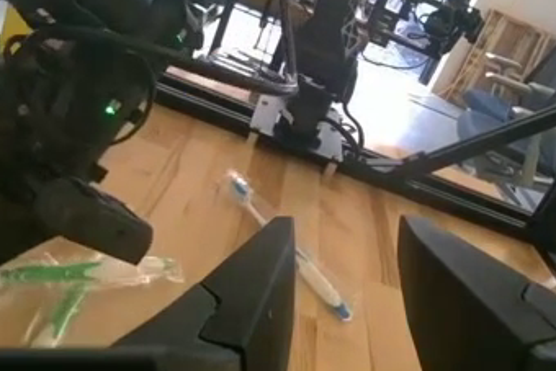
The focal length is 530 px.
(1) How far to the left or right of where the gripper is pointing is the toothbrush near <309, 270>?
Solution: 0.6 centimetres left
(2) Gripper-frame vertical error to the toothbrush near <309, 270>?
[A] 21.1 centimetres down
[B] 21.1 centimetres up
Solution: A
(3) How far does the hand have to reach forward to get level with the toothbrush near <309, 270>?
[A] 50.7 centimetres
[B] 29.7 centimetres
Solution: B
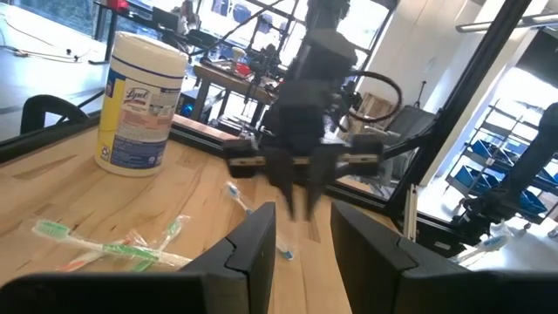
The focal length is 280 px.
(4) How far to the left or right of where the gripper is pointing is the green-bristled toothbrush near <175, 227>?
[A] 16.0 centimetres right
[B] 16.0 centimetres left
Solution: B
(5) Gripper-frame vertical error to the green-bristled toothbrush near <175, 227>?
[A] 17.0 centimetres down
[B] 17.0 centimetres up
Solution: A
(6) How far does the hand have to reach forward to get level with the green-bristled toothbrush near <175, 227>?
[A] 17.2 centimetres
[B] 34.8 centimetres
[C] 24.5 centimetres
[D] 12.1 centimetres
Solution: C
